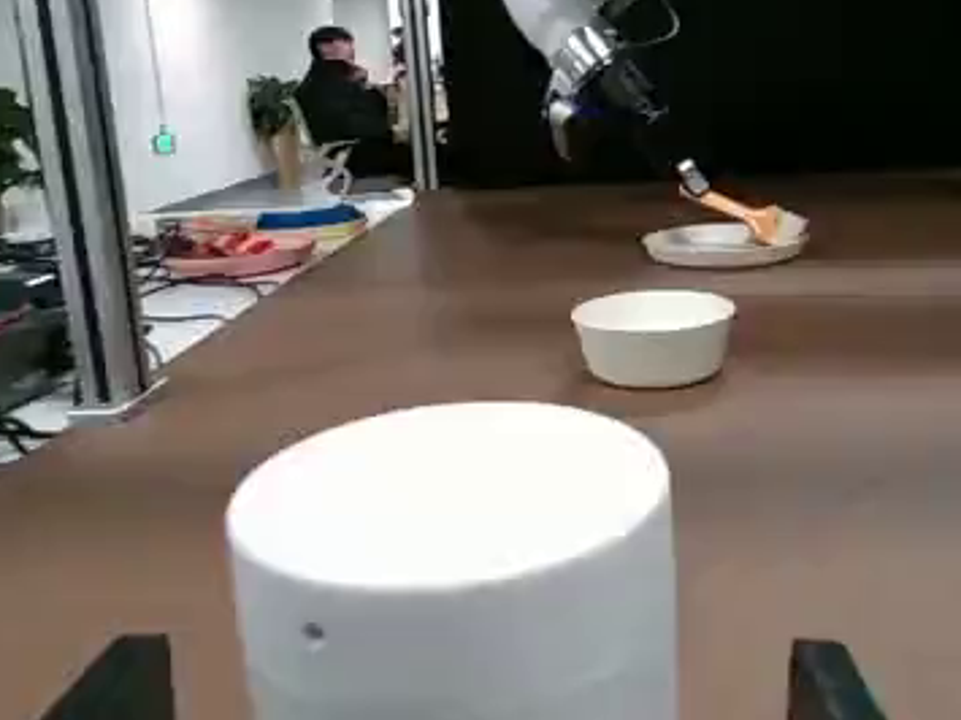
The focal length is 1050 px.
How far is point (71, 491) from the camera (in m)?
0.619
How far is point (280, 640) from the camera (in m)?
0.132
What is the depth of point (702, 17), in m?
1.807
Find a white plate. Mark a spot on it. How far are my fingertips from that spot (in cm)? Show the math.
Where the fingertips would meet: pixel (488, 653), depth ≈ 15.6 cm
White plate: pixel (721, 244), depth ≈ 118.6 cm
Ahead = object depth - fingertip depth = 118.6 - 15.6 = 103.0 cm
Right of the fingertips ≈ 20.8 cm
Down from the fingertips ≈ -12.7 cm
Straight-line distance = sqrt(ahead^2 + right^2 + down^2) = sqrt(103.0^2 + 20.8^2 + (-12.7)^2) = 105.8 cm
